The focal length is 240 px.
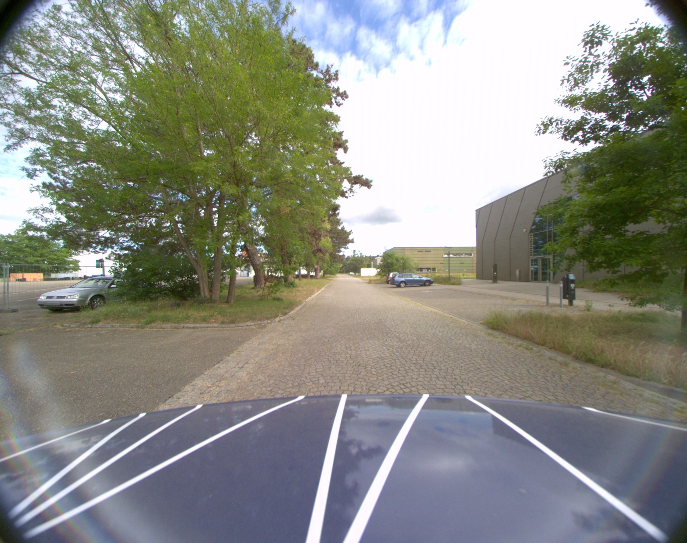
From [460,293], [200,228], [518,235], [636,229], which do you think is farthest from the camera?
[518,235]

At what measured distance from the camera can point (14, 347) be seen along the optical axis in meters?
5.78

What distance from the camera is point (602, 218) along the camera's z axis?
4620 millimetres

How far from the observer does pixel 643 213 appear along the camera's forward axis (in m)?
4.94

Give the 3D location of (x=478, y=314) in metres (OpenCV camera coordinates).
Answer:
(5.34, 1.60, 9.63)

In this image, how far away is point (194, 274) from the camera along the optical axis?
34.1 ft

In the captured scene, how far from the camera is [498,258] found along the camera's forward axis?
2965 centimetres

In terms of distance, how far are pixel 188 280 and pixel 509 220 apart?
103ft

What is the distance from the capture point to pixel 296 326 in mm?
7949

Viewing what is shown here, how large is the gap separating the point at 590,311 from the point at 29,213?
19.2 m

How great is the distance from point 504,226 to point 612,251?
2798 cm

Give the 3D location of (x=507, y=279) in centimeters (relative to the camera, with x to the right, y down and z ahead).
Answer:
(1890, 67, 2807)

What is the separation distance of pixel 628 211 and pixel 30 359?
12.7 meters

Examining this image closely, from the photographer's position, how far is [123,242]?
14717 mm

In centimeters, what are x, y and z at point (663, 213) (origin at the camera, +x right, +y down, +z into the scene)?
(770, -147, 582)

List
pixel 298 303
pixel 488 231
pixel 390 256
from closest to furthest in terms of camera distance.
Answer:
pixel 298 303 < pixel 488 231 < pixel 390 256

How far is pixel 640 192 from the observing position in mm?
4576

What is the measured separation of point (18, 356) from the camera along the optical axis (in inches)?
201

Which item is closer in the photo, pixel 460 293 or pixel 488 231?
pixel 460 293

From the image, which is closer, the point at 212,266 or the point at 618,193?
the point at 618,193

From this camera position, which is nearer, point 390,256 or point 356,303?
point 356,303

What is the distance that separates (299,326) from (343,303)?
544 cm

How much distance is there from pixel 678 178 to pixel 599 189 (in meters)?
1.25
